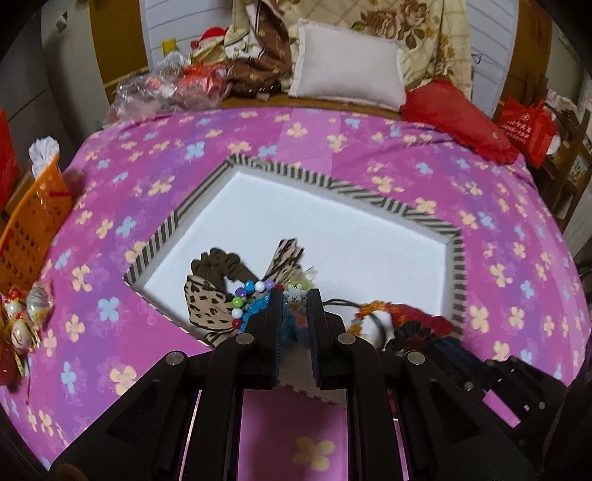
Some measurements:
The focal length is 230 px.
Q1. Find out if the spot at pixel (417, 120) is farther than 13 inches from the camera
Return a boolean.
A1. true

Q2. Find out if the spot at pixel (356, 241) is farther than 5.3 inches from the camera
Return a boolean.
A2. true

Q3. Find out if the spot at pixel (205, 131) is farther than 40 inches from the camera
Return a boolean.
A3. false

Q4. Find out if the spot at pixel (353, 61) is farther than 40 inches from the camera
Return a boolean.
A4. false

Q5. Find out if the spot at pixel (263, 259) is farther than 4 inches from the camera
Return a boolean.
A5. true

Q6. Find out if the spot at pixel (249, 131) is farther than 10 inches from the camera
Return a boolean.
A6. true

